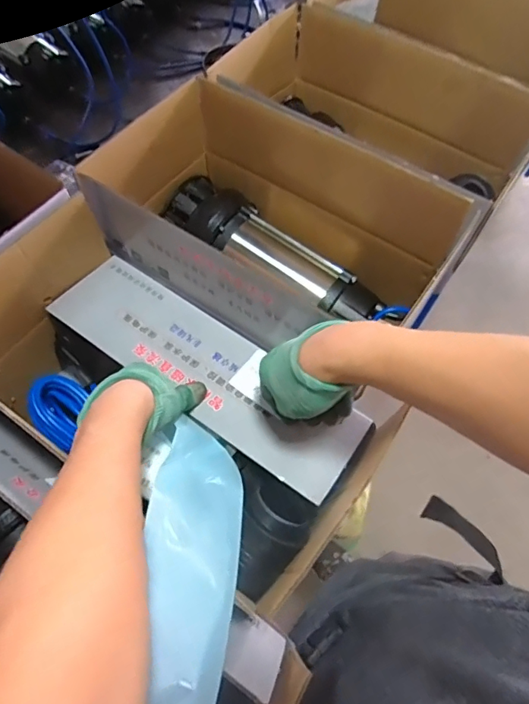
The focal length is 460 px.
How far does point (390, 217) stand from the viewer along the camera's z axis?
0.60 metres

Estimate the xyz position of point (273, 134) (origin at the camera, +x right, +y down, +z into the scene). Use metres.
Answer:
(0.011, -0.284, 0.607)

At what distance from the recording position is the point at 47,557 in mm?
236

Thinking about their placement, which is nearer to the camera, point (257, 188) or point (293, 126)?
point (293, 126)

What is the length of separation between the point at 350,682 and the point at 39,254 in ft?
1.58

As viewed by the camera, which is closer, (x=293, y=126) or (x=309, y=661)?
(x=309, y=661)

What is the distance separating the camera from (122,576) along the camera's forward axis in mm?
264

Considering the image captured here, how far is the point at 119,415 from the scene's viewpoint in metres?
0.34

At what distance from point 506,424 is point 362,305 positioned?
0.37 metres

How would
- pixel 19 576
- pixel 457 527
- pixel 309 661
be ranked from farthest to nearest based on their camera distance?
pixel 457 527 → pixel 309 661 → pixel 19 576

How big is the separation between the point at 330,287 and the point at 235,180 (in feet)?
0.75

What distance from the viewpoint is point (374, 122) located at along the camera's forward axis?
770mm

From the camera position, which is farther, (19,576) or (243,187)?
(243,187)

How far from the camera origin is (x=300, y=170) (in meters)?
0.62

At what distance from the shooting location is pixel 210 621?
0.32 m

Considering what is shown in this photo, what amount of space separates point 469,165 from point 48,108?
2.683 feet

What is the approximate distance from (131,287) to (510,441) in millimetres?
456

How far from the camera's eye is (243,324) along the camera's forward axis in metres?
0.56

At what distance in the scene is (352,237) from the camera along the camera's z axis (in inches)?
26.25

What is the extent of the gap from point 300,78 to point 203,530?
0.74m

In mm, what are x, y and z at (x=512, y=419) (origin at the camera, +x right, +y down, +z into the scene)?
(159, 43, 299)

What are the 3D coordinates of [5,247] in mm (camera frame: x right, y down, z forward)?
(-262, -106, 470)

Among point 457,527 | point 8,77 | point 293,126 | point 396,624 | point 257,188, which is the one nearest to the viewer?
point 396,624
